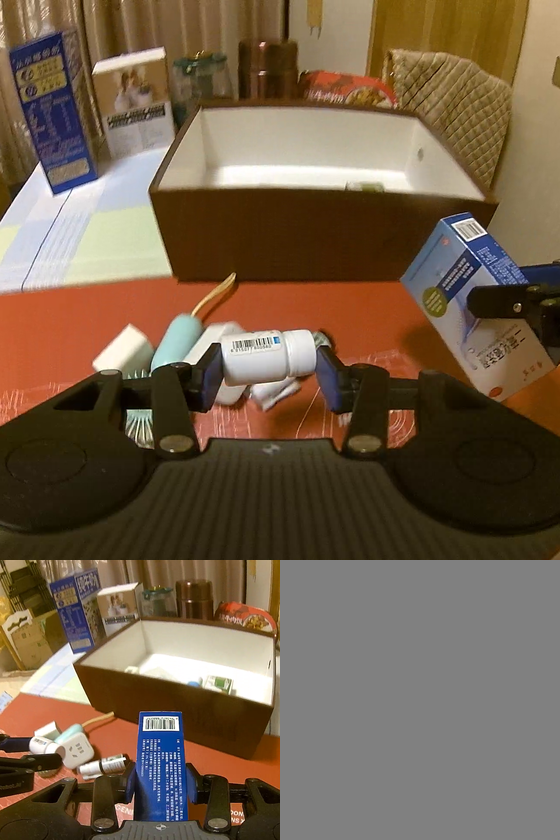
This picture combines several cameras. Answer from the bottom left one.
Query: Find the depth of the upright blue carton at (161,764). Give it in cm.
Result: I'd say 12.5 centimetres.
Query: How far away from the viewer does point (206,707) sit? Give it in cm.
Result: About 23.9 centimetres from the camera.
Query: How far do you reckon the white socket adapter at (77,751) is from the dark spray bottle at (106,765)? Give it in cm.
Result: Somewhere around 5.7 centimetres.
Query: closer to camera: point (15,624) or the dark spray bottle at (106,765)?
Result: The dark spray bottle at (106,765) is the nearer one.
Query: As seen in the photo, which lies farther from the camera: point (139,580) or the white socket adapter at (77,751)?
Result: The farther one is point (139,580).
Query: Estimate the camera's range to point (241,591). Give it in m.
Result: Estimated at 1.091 metres.
